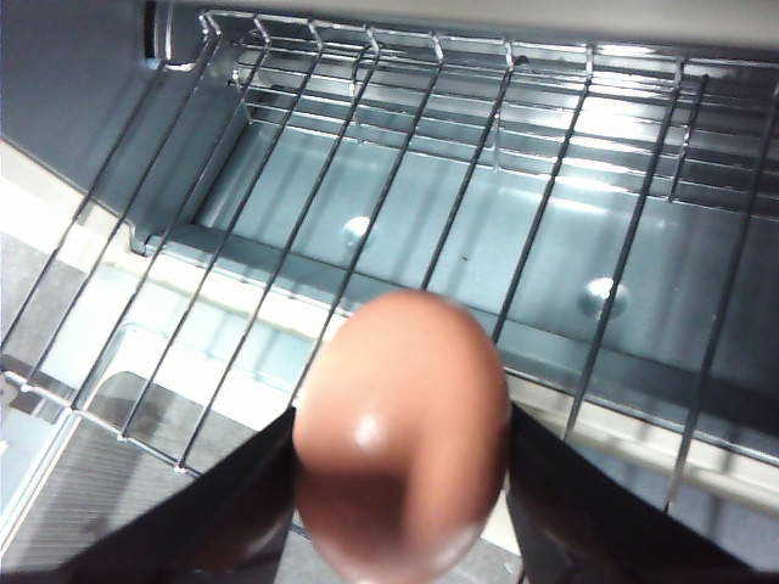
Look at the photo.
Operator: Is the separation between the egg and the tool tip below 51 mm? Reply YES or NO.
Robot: YES.
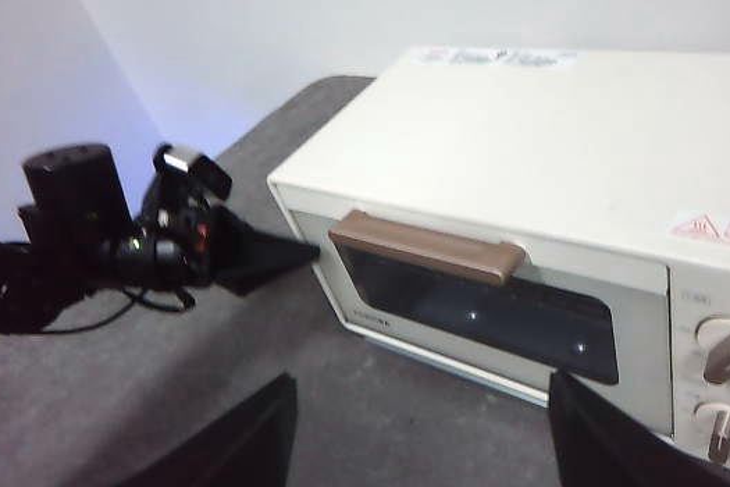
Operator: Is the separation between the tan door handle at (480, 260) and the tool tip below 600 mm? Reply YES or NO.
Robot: YES.
